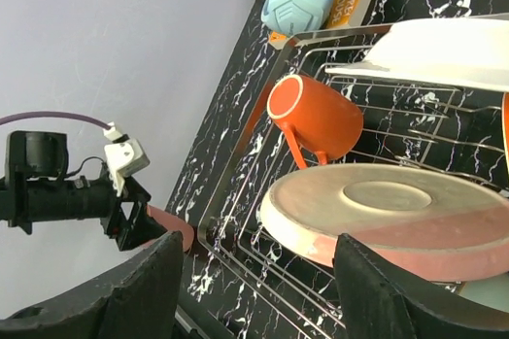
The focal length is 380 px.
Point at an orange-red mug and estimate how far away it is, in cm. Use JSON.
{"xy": [319, 121], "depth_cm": 43.9}
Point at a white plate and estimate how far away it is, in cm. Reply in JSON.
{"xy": [440, 226], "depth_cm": 25.7}
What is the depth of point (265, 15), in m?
0.630
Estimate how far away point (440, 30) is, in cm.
24.8
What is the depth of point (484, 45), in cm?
23.3
